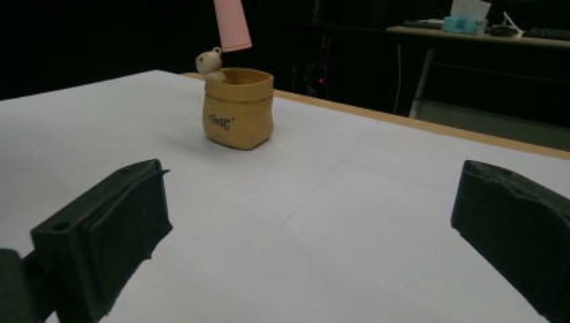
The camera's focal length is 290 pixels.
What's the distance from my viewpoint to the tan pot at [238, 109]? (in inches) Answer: 12.3
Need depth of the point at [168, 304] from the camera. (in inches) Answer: 6.6
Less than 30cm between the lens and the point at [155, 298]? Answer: Yes
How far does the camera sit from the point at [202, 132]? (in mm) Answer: 375
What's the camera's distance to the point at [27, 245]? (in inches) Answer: 7.9
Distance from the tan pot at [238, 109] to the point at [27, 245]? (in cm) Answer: 20.4
